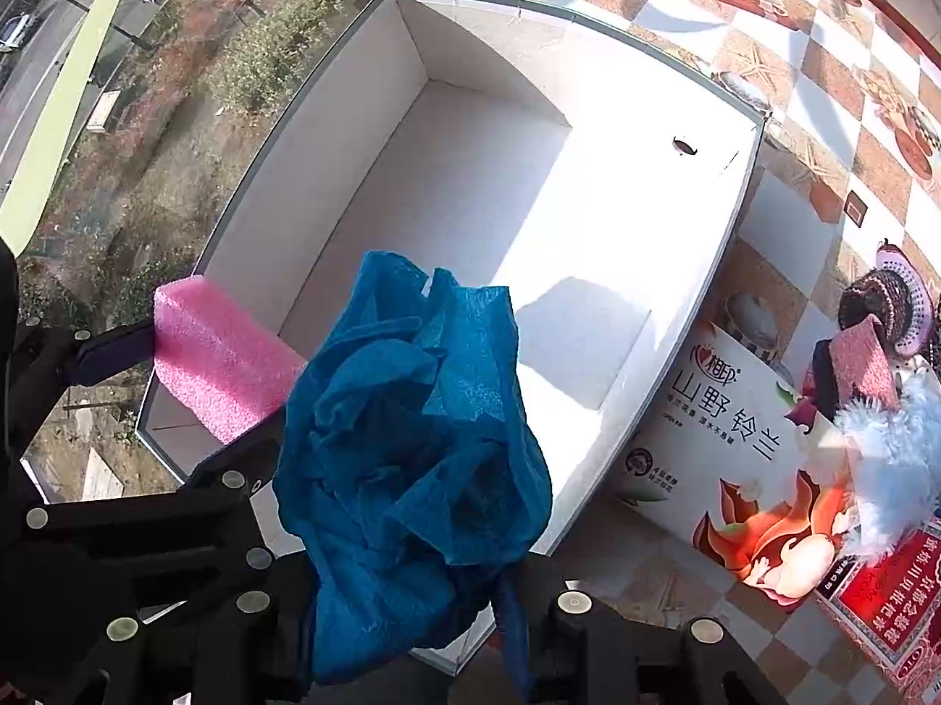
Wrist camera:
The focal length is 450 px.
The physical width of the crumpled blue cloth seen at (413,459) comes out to 5.8 cm.
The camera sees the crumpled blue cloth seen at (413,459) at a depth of 8.7 cm.
